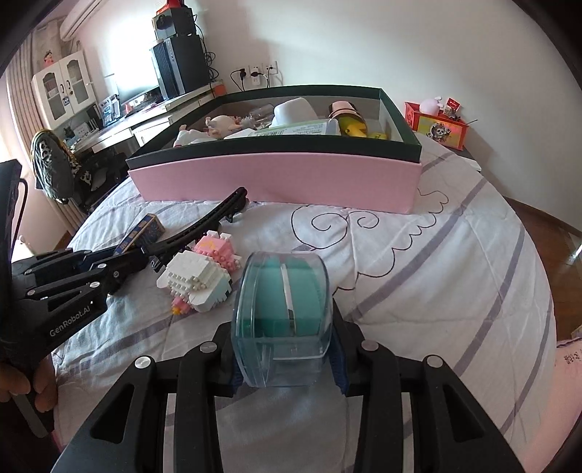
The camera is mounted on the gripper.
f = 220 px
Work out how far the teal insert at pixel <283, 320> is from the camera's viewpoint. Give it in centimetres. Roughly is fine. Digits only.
8
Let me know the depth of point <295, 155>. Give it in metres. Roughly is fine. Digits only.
0.15
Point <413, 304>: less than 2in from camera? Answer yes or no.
No.
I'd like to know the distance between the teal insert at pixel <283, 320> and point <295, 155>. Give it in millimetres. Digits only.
115
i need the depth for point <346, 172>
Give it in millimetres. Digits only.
148
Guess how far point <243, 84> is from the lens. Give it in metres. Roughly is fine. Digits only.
1.08
